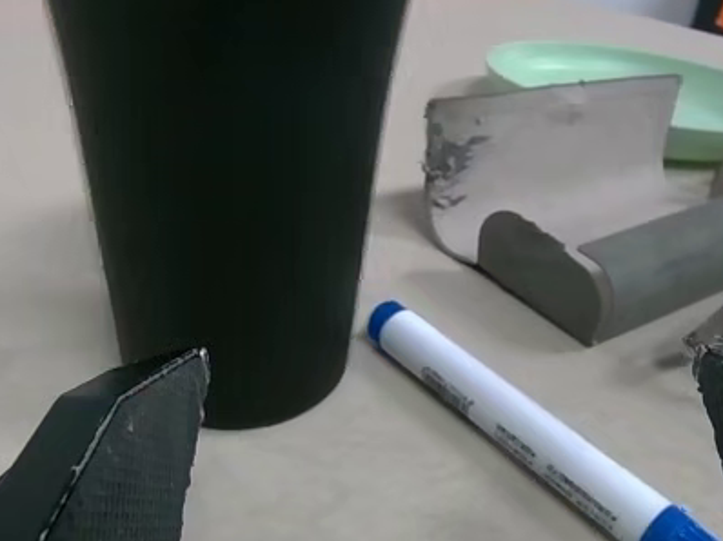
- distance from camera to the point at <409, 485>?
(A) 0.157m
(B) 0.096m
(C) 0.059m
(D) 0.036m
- (A)
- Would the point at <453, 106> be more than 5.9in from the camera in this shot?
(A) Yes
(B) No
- (A)
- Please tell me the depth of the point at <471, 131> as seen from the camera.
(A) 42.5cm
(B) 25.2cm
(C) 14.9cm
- (B)
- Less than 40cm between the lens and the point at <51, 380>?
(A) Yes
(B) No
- (A)
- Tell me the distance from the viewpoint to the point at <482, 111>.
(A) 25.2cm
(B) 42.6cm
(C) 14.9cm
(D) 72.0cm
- (A)
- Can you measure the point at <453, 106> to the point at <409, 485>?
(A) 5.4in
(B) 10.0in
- (A)
